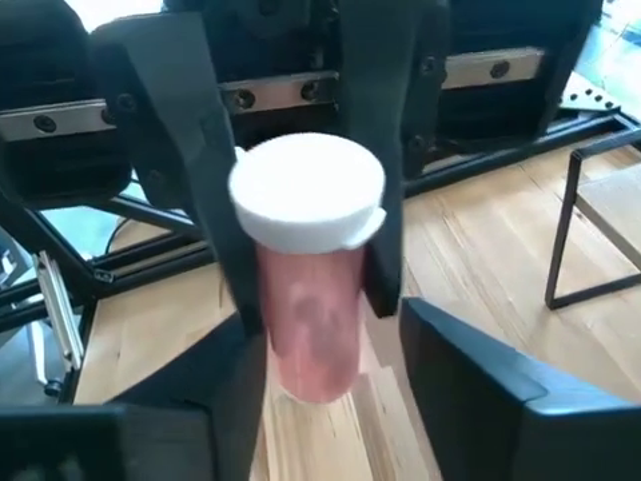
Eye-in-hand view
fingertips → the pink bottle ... 0.042 meters
